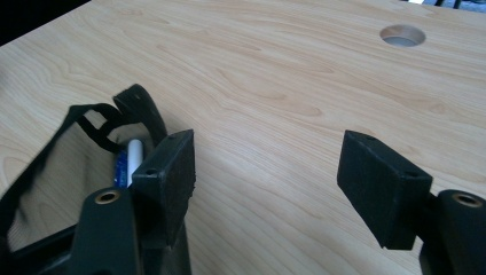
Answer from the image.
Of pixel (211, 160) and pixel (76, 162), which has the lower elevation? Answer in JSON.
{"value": "pixel (211, 160)"}
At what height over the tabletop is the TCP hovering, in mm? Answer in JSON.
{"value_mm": 94}
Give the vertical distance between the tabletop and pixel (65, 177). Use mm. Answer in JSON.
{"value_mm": 43}
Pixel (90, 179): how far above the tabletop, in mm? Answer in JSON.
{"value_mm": 17}
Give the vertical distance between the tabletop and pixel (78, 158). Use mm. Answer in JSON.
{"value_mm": 38}
